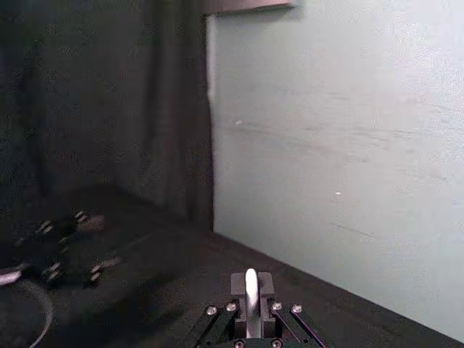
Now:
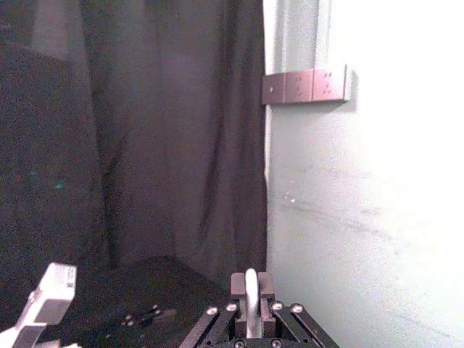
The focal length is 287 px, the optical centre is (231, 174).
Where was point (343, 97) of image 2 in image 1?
[289, 1]
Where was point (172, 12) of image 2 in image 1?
out of view
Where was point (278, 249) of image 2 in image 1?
[226, 174]
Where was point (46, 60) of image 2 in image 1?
out of view
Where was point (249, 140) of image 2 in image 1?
[191, 55]
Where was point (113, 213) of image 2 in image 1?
[36, 136]
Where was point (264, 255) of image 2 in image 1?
[211, 181]
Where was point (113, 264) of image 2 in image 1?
[44, 192]
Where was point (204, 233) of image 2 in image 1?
[148, 160]
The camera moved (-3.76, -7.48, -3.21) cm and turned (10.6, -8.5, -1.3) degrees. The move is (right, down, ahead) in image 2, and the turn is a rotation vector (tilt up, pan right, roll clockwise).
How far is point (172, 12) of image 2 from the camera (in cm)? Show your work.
Match in image 1: out of view, so can't triangulate
Estimated depth ≈ 74.5 cm
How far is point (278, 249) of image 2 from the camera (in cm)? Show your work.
Match in image 1: (226, 174)
Lens distortion: small
Without the rotation = (226, 174) rotated by (-10.6, 8.5, 1.3) degrees = (269, 228)
Disparity in y = 228 - 249 = -21 px
Pixels from centre = 228 - 174 = 54 px
Depth = (focal length * move down - pixels from centre * move ahead) / disparity = (287 * (-7.48) - 54 * (-3.21)) / (-21) = (-2146.76 - (-173.34)) / (-21) = -1973.42 / (-21) = 94.0 cm
